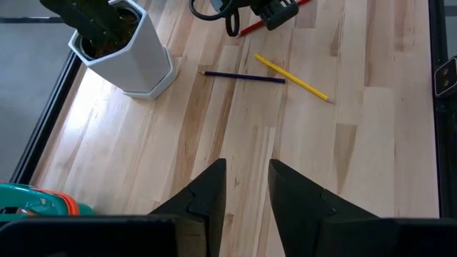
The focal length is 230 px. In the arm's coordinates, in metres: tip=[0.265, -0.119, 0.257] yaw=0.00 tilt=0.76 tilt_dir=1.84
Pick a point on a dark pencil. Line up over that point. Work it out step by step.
Dark pencil: pixel (243, 76)
Where the gripper would land: (280, 206)
Gap right in the image ≈ -0.051 m
Gap up in the image ≈ 0.239 m
Image right, in the arm's axes = (cos(yaw), sin(yaw)) = (cos(0.00), sin(0.00)) = (1.000, 0.000)
Image up, in the arm's axes = (-sin(yaw), cos(yaw)) = (0.000, 1.000)
Move = gap right × image right + gap up × image up = -0.051 × (1.000, 0.000) + 0.239 × (0.000, 1.000) = (-0.051, 0.239) m
New position = tip + move = (0.265, -0.119) + (-0.051, 0.239) = (0.214, 0.120) m
Length of the move = √((-0.051)² + 0.239²) = 0.244 m
Lined up before the move (within 0.02 m)? 0.244 ≥ 0.02, so no
